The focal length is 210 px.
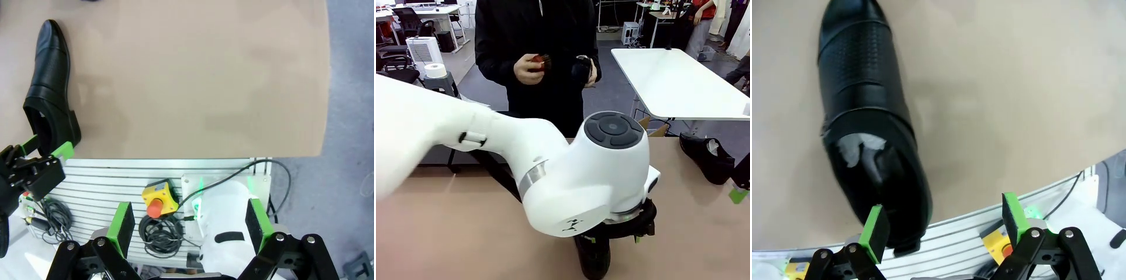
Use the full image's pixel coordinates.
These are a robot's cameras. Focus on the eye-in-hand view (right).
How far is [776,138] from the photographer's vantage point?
21.1 cm

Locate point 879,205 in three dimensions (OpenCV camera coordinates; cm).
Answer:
(-4.1, 4.2, 13.5)

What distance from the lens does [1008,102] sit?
0.799 ft

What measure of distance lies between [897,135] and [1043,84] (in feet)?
0.67

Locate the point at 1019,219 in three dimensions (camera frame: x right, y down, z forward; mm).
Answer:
(44, 42, 106)

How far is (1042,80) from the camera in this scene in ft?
0.80

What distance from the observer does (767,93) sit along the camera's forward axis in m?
0.20

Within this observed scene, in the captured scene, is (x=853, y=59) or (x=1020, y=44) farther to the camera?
(x=1020, y=44)

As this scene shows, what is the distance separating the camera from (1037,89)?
0.25m

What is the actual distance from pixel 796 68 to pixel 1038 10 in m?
0.32

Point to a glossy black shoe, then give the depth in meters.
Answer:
(866, 110), 0.138 meters

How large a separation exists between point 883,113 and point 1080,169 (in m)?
0.30

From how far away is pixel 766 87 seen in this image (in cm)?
19.6

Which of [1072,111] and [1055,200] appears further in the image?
[1055,200]

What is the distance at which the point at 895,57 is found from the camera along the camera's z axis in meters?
0.18

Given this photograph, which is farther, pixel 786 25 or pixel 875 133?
pixel 786 25

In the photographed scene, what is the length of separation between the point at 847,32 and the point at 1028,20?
0.22 metres

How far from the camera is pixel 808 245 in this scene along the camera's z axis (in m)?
0.24
